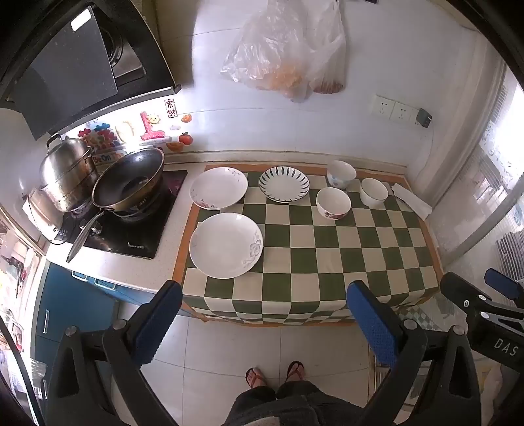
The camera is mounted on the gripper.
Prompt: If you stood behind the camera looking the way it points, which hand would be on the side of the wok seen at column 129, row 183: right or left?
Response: left

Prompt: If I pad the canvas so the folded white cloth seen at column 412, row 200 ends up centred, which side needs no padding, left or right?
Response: left

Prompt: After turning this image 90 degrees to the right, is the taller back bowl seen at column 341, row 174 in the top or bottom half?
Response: bottom

